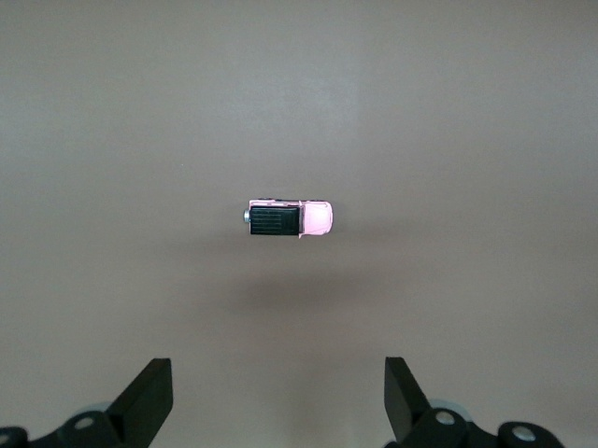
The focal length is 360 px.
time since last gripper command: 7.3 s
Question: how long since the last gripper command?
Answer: 7.3 s

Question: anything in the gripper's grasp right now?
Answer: No, it's empty

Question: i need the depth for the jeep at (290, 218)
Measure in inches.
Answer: 20.5

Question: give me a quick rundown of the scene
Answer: A small pink toy vehicle with a black roof sits alone on a plain grey-beige surface, near the middle of the view. Two black gripper fingers show at the bottom left and bottom right, open with nothing between them.

